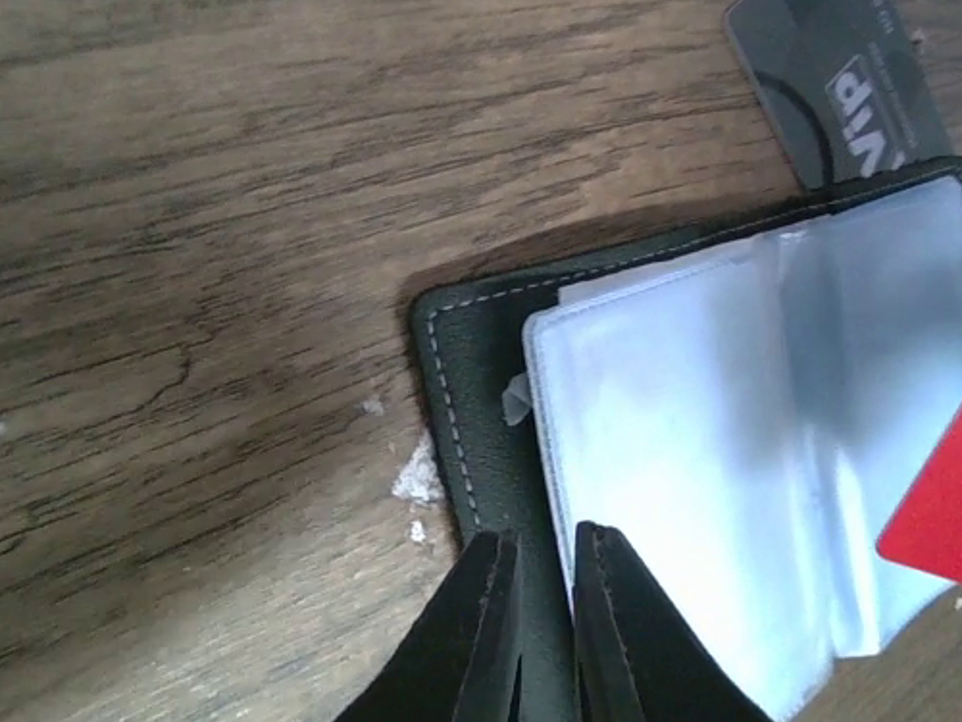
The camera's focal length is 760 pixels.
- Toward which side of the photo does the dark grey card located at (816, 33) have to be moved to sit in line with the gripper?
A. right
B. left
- B
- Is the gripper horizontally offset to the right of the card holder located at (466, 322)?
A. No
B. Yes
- B
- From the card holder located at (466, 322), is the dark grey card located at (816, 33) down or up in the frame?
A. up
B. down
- A
